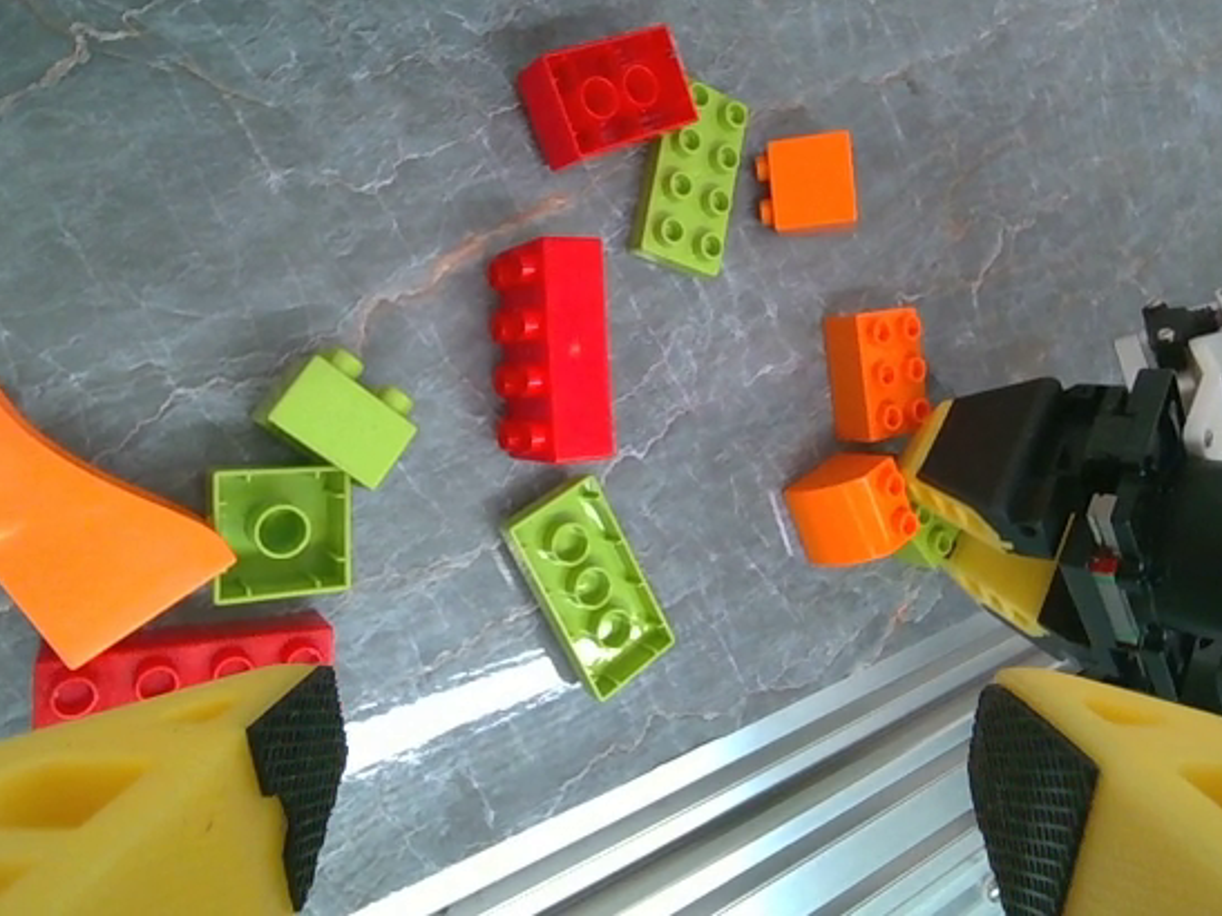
Q1. Along its longest axis, how long is the long red lego at pixel (550,347) in centimetres? Answer in a sentence.
A1. My estimate is 6.3 centimetres.

Q2. Range to the long red lego at pixel (550,347) in centimetres? Answer in a sentence.
A2. The depth is 24.4 centimetres.

